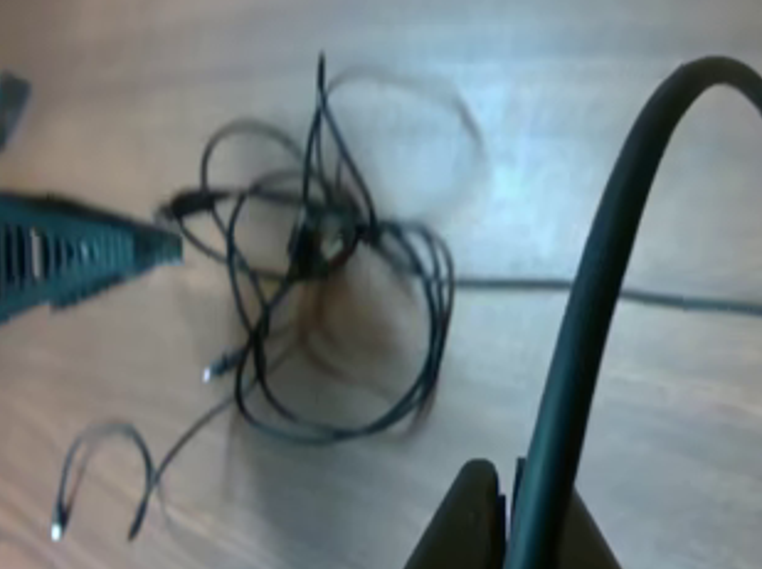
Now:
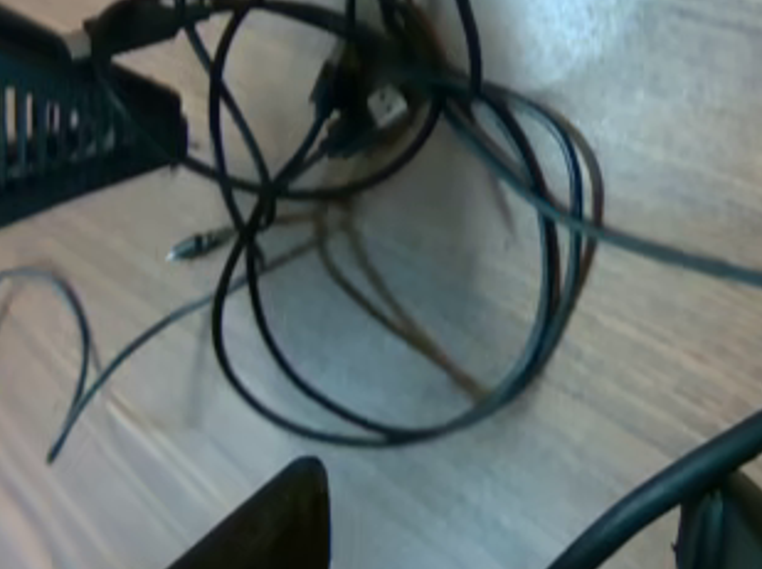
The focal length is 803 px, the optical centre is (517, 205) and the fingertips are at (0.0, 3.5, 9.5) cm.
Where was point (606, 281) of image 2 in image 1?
[462, 312]
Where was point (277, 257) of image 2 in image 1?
[275, 360]
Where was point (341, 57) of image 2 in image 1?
[302, 222]
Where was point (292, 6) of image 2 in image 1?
[272, 194]
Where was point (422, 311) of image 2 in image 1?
[364, 365]
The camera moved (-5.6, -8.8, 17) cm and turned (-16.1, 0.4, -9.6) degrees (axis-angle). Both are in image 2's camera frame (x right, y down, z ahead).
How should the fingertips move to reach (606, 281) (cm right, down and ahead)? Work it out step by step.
Match in image 1: (462, 312)
Lens distortion: small
Corrected for the turn = (462, 312) rotated by (16.1, -0.4, 9.6) degrees = (458, 75)
Disparity in y = 75 - 281 = -206 px
Pixels from centre = 75 - 205 = -130 px
Depth = (focal length · move down - pixels from centre · move ahead) / disparity = (803 · (-8.8) - (-130) · 17) / (-206) = (-7066.4 - (-2210)) / (-206) = -4856.4 / (-206) = 23.6 cm
Right of the camera = (x - centre x) · depth / focal length = (606 - 517) · 23.6 / 803 = 2.6 cm
Down from the camera = (y - centre y) · depth / focal length = (281 - 205) · 23.6 / 803 = 2.2 cm
From the fingertips = (right, down, depth) - fingertips = (2.6, 2.2, 23.6) - (0.0, 3.5, 9.5) = (2.6, -1.3, 14.1) cm
Between the fingers? no
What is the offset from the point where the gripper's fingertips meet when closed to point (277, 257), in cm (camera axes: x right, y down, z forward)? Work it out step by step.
Match in image 1: (275, 360)
Lens distortion: small
Corrected for the turn = (275, 360) rotated by (16.1, -0.4, 9.6) degrees = (267, 91)
Disparity in y = 91 - 257 = -166 px
Pixels from centre = 91 - 205 = -114 px
Depth = (focal length · move down - pixels from centre · move ahead) / disparity = (803 · (-8.8) - (-114) · 17) / (-166) = (-7066.4 - (-1938)) / (-166) = -5128.4 / (-166) = 30.9 cm
Right of the camera = (x - centre x) · depth / focal length = (277 - 517) · 30.9 / 803 = -9.2 cm
Down from the camera = (y - centre y) · depth / focal length = (257 - 205) · 30.9 / 803 = 2.0 cm
From the fingertips = (right, down, depth) - fingertips = (-9.2, 2.0, 30.9) - (0.0, 3.5, 9.5) = (-9.2, -1.5, 21.4) cm
Between the fingers? no
